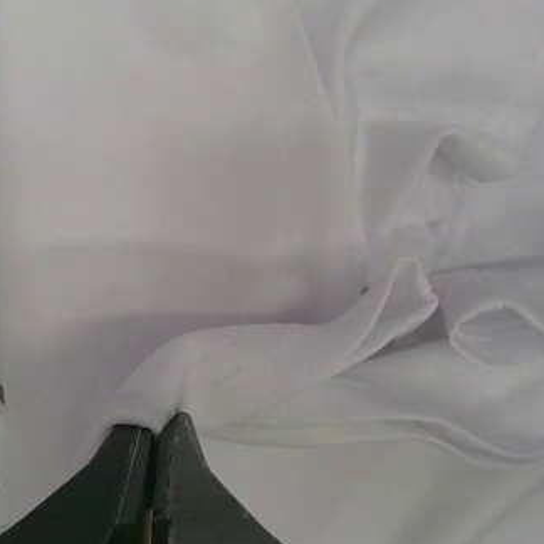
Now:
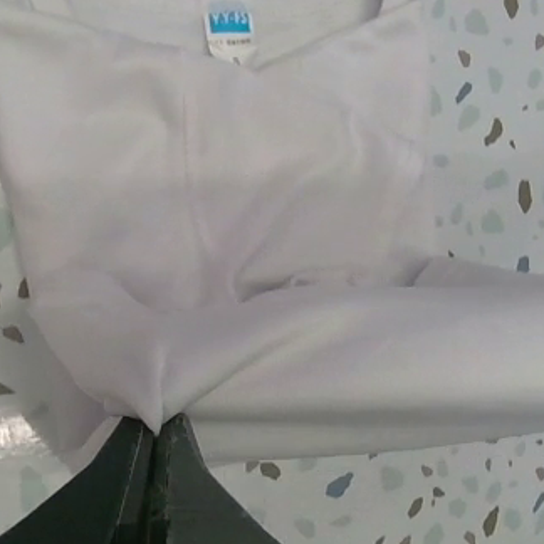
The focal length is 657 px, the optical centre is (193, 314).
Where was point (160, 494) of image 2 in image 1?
on the gripper
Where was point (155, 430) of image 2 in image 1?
on the gripper
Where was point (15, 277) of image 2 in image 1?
out of view
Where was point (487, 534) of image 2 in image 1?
out of view
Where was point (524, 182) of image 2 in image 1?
out of view
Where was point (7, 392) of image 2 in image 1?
out of view
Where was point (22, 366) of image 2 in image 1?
out of view
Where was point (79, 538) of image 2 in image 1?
on the gripper
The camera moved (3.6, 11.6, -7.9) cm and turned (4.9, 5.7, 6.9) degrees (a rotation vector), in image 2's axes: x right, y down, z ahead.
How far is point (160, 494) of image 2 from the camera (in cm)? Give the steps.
In image 1: it moves with the camera, so can't triangulate
Depth ≈ 9.5 cm
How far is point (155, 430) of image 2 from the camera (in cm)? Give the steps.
In image 1: it moves with the camera, so can't triangulate
Depth ≈ 12.7 cm
